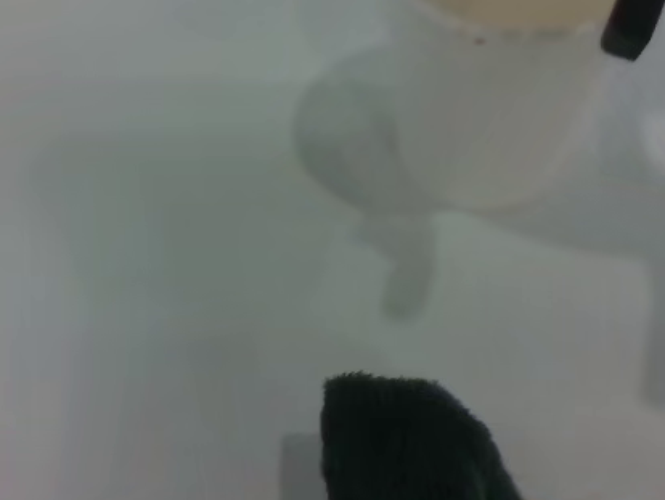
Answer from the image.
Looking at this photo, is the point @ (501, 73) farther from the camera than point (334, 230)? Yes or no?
no
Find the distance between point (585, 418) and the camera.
26.5 cm.
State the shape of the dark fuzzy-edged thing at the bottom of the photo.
It is a blunt shape with a nearly flat top and a right side that curves down and outward.
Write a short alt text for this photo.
Blurry view of a pale container on a white surface, with dark gripper-like parts at the edges.
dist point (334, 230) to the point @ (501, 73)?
approx 8.0 cm
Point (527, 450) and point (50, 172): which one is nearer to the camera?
Pretty sure it's point (527, 450).
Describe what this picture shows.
A blurry close view shows a pale, rounded container with a tan top or contents on a whitish surface, with soft grey shadows around it, a dark fuzzy-edged shape at the bottom and a black piece at the top right.
